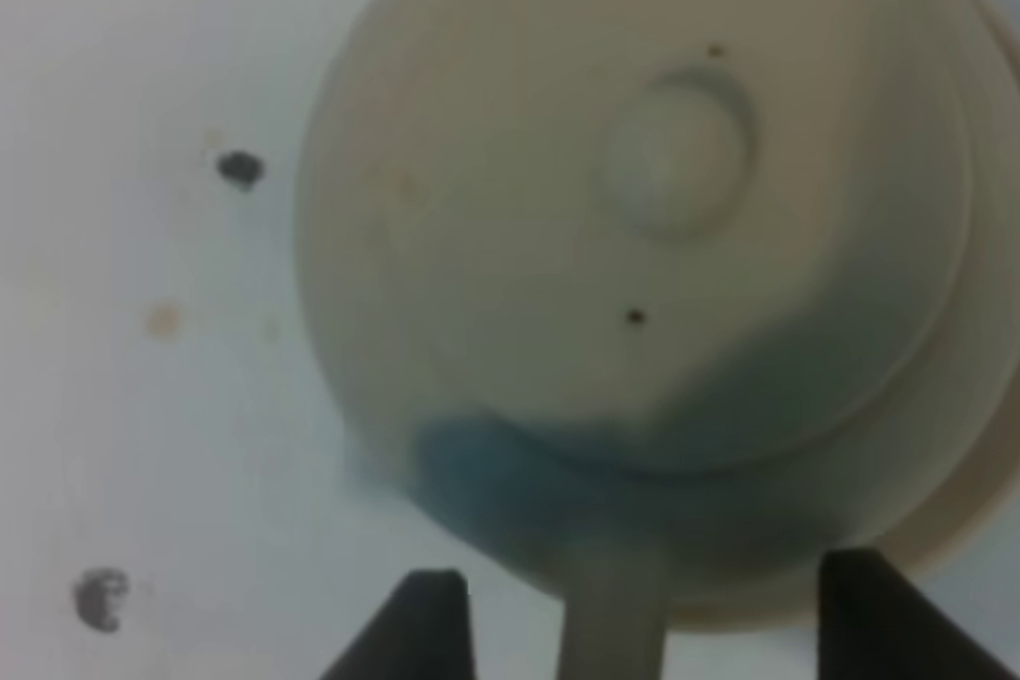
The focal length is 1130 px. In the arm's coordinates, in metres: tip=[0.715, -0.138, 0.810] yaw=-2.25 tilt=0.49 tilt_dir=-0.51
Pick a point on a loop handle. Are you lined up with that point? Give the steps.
Loop handle: at (612, 651)
Spot straight below the gripper: (615, 611)
Error right in the image ≈ 0.000 m
Error up in the image ≈ -0.003 m
Image right, in the arm's axes = (cos(yaw), sin(yaw)) = (cos(-2.25), sin(-2.25)) = (-0.628, -0.778)
Image up, in the arm's axes = (-sin(yaw), cos(yaw)) = (0.778, -0.628)
Move = error right × image right + error up × image up = 0.000 × (-0.628, -0.778) + (-0.003) × (0.778, -0.628) = (-0.002, 0.002) m
New position = tip + move = (0.715, -0.138) + (-0.002, 0.002) = (0.713, -0.136) m
Distance to move = √((-0.002)² + 0.002²) = 0.003 m
Lined up (within 0.02 m)? 0.003 < 0.02, so yes
